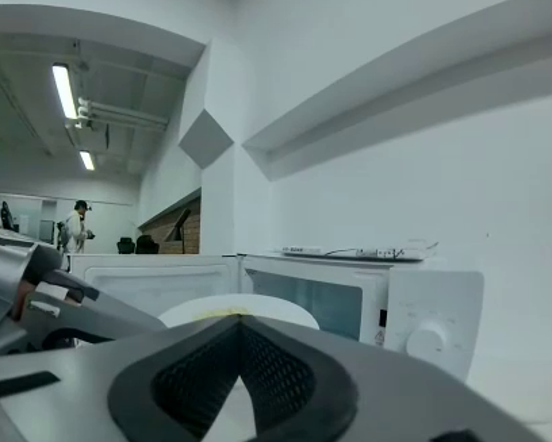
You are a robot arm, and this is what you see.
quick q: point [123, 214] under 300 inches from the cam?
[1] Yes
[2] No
[1]
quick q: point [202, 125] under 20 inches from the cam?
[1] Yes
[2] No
[2]
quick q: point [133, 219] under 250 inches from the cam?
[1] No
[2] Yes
[2]
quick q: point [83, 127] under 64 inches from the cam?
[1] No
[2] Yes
[1]
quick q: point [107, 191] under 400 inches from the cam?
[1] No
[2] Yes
[2]
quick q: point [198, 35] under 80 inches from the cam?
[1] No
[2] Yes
[2]
